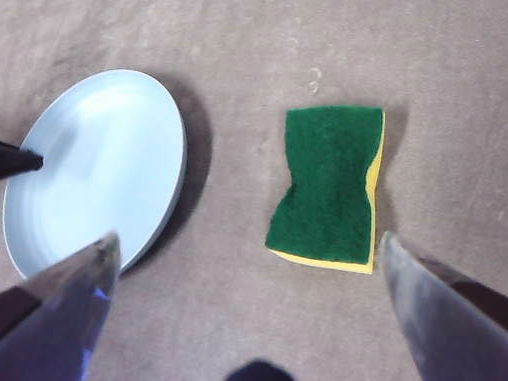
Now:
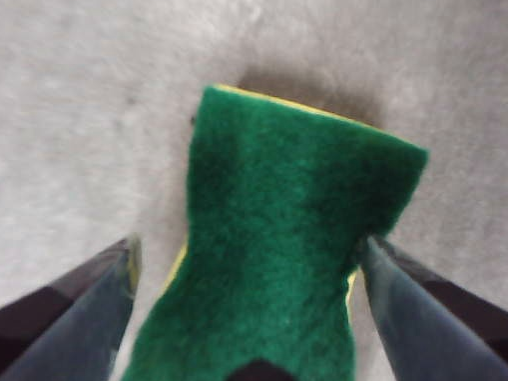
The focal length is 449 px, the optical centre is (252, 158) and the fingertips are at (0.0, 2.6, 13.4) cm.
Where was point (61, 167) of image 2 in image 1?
[237, 173]
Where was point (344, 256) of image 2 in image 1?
[357, 164]
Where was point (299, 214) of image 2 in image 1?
[331, 150]
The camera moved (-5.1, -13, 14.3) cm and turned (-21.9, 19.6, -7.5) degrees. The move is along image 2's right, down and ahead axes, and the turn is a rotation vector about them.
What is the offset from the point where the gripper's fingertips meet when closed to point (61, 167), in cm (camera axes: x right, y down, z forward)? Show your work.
Match in image 1: (237, 173)
Lens distortion: small
Without the rotation = (237, 173) rotated by (21.9, -19.6, 7.5) degrees = (77, -26)
Parallax in y = -26 − 167 = -193 px
Pixels from centre = -26 − 158 = -184 px
Depth = (focal length × move down − pixels from centre × move ahead) ÷ parallax = (449 × (-13) − (-184) × 14.3) ÷ (-193) = (-5837 − (-2631.2)) ÷ (-193) = -3205.8 ÷ (-193) = 16.6 cm
Right of the camera = (x − centre x) × depth ÷ focal length = (61 − 252) × 16.6 ÷ 449 = -7.1 cm
Down from the camera = (y − centre y) × depth ÷ focal length = (167 − 158) × 16.6 ÷ 449 = 0.3 cm
Offset = (right, down, depth) − fingertips = (-7.1, 0.3, 16.6) − (0.0, 2.6, 13.4) = (-7.1, -2.3, 3.2) cm
If I closed now, would that point be between the fingertips? no
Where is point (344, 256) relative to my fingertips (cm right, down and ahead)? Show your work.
Match in image 1: (357, 164)
Lens distortion: small
Without the rotation = (357, 164) rotated by (21.9, -19.6, 7.5) degrees = (212, -11)
Parallax in y = -11 − 256 = -267 px
Pixels from centre = -11 − 158 = -169 px
Depth = (focal length × move down − pixels from centre × move ahead) ÷ parallax = (449 × (-13) − (-169) × 14.3) ÷ (-267) = (-5837 − (-2416.7)) ÷ (-267) = -3420.3 ÷ (-267) = 12.8 cm
Right of the camera = (x − centre x) × depth ÷ focal length = (344 − 252) × 12.8 ÷ 449 = 2.6 cm
Down from the camera = (y − centre y) × depth ÷ focal length = (256 − 158) × 12.8 ÷ 449 = 2.8 cm
Offset = (right, down, depth) − fingertips = (2.6, 2.8, 12.8) − (0.0, 2.6, 13.4) = (2.6, 0.2, -0.6) cm
If I closed now, would that point be between the fingertips? maybe
